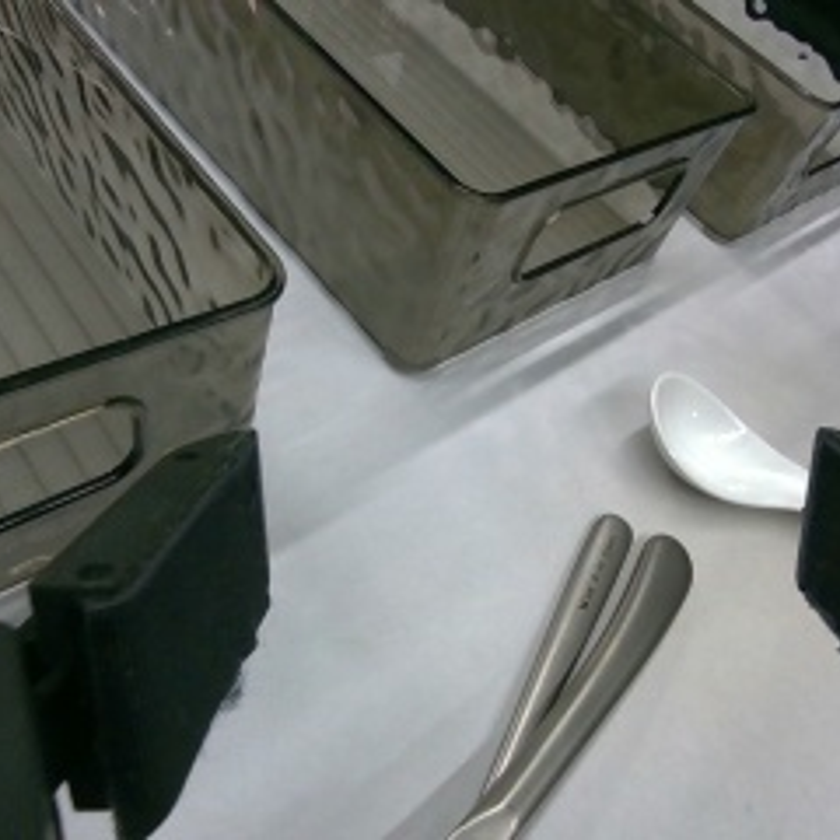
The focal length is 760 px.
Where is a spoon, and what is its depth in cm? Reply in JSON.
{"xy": [719, 456], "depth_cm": 27.1}
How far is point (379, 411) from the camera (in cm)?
24.2
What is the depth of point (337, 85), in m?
0.213
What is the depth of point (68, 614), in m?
0.063
